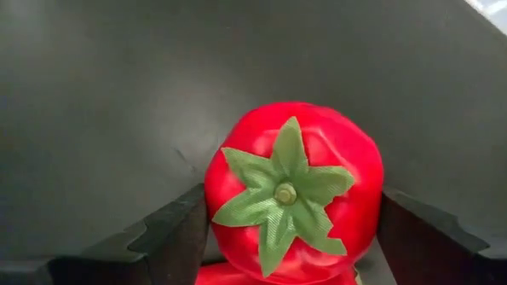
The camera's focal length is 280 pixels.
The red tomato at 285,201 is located 1 inch from the end effector's fingertips.
